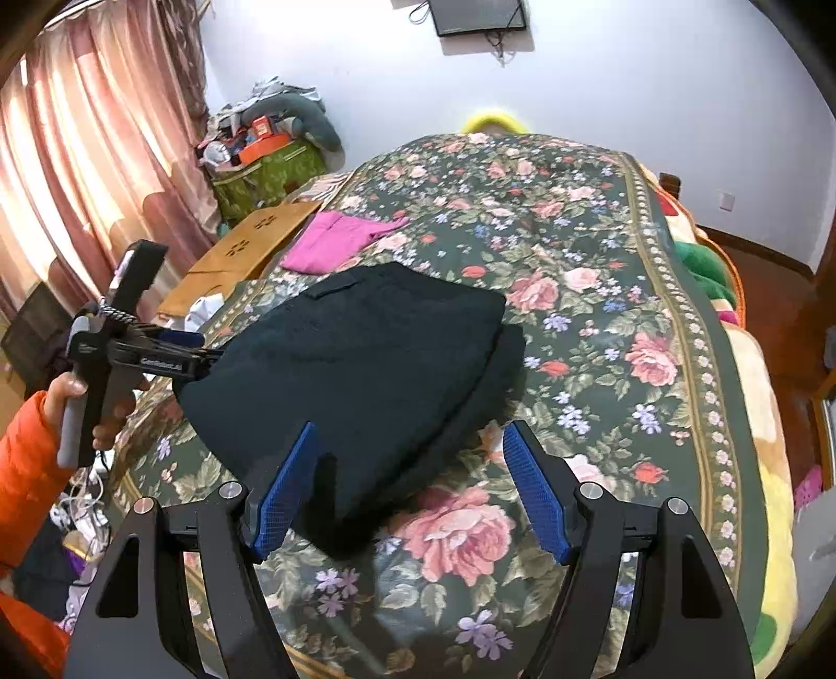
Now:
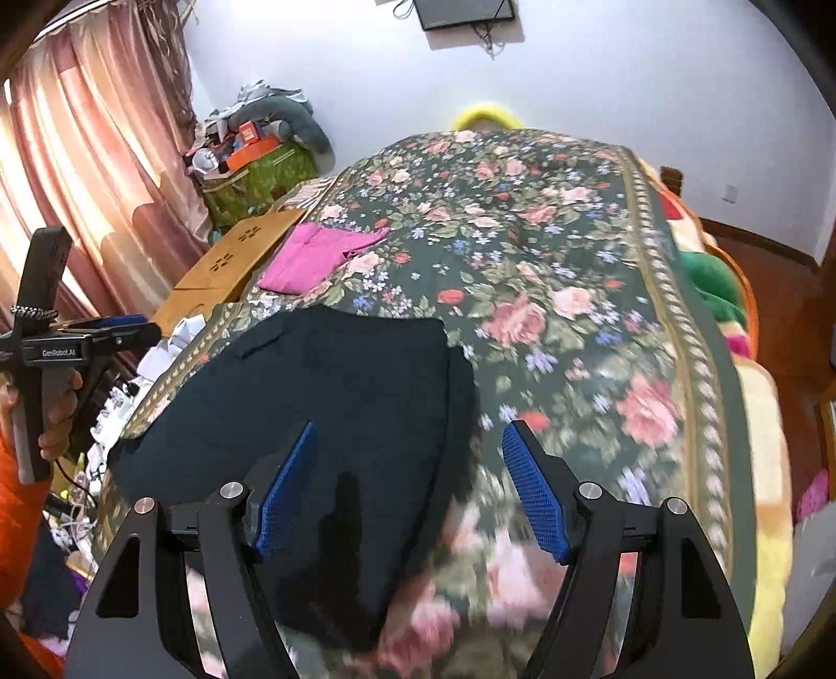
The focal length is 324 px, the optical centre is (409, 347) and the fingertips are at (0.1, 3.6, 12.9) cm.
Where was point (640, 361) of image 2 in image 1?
[642, 322]
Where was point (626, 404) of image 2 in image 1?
[632, 353]
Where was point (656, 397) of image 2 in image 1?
[657, 349]
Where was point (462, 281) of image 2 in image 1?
[483, 260]
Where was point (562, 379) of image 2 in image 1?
[577, 336]
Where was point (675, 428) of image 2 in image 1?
[675, 372]
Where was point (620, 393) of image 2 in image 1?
[626, 346]
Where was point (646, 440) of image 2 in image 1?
[650, 380]
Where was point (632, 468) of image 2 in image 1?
[641, 402]
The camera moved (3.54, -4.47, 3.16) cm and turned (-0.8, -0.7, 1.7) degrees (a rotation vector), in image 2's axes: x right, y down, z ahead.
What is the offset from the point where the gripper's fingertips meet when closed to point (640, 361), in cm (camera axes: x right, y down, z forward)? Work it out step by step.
In image 1: (642, 322)
Lens distortion: too large to triangulate
Depth by eye: about 20.8 cm
Right of the camera: about 18.3 cm
Down from the camera: about 1.1 cm
Offset = (right, down, depth) - fingertips = (18.3, 1.1, 20.8) - (0.1, 3.6, 12.9) = (18.2, -2.5, 7.9) cm
Between the fingers? no
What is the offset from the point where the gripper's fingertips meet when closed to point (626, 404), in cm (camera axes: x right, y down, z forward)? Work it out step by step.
In image 1: (632, 353)
Lens distortion: too large to triangulate
Depth by eye: about 19.5 cm
Right of the camera: about 15.9 cm
Down from the camera: about 4.2 cm
Offset = (right, down, depth) - fingertips = (15.9, 4.2, 19.5) - (0.1, 3.6, 12.9) = (15.8, 0.6, 6.6) cm
Between the fingers? no
